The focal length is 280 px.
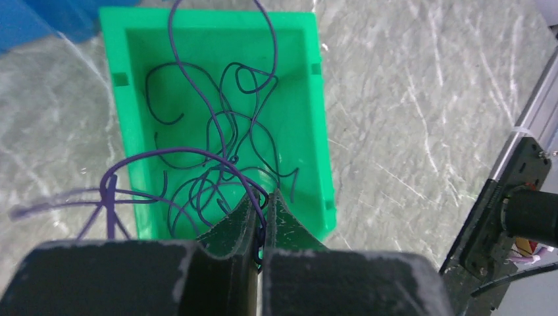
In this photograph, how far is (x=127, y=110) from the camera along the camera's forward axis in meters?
0.143

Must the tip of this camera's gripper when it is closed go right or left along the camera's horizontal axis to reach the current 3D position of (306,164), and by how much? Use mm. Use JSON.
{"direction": "right", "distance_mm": 26}

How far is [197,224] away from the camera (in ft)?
0.768

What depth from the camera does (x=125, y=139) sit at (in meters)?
0.144

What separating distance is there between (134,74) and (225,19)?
57 millimetres

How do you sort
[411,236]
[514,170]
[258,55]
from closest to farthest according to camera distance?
[258,55] < [411,236] < [514,170]

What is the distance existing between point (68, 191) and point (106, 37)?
0.126 metres

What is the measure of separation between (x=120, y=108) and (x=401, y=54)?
0.277 metres

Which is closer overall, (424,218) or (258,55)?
(258,55)

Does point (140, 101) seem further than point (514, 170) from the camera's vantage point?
No

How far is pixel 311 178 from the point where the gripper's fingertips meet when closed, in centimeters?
5.5

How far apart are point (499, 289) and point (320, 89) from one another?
0.409 metres

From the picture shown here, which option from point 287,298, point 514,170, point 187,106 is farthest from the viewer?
point 514,170

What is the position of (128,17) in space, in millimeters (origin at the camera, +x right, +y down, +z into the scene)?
(-75, -71, 140)

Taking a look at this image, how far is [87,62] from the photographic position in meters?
0.202

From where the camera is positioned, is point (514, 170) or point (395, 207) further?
point (514, 170)

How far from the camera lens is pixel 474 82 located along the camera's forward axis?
1.131 feet

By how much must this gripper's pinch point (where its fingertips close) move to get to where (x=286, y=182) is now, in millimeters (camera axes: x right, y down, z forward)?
(13, 2, 88)

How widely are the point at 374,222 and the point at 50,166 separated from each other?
11.51 inches

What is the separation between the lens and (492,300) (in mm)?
382

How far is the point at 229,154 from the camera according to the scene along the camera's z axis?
23.8 centimetres

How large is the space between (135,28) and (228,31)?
0.048 meters

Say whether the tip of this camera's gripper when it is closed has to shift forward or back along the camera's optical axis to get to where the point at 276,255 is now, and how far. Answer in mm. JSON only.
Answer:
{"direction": "back", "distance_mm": 116}

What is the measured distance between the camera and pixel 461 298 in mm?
362

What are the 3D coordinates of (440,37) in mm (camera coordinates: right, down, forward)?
(184, -138, 320)

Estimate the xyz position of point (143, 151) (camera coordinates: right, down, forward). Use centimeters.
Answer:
(-7.1, -0.4, 14.8)

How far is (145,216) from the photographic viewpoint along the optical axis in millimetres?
152
